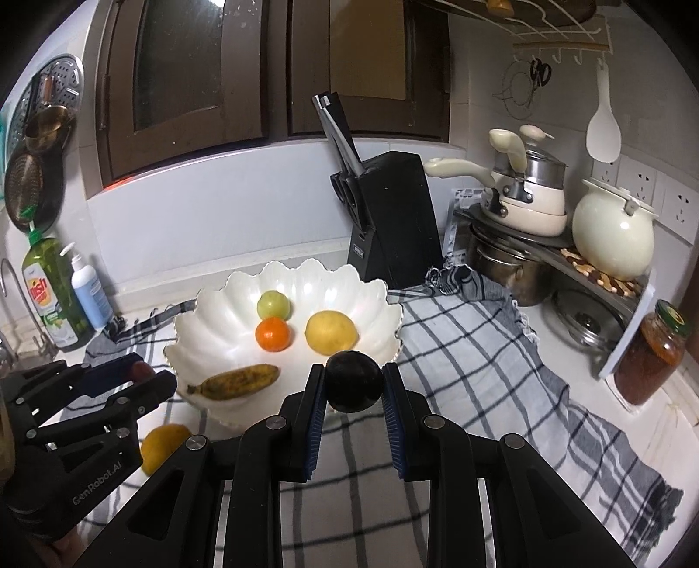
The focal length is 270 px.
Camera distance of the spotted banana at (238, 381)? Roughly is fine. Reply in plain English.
The spotted banana at (238, 381) has a depth from the camera of 26 centimeters.
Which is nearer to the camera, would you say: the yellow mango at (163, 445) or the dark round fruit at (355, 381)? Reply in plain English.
In the depth comparison of the yellow mango at (163, 445) and the dark round fruit at (355, 381), the closer one is the dark round fruit.
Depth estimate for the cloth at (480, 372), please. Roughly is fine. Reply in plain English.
From the viewpoint of this photo, the cloth at (480, 372) is 31 centimeters away.
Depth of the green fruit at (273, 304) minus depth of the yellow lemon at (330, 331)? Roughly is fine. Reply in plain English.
The distance from the camera to the green fruit at (273, 304) exceeds that to the yellow lemon at (330, 331) by 6 centimeters.
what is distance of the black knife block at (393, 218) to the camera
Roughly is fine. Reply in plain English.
The distance from the camera to the black knife block at (393, 218) comes out to 39 centimeters.
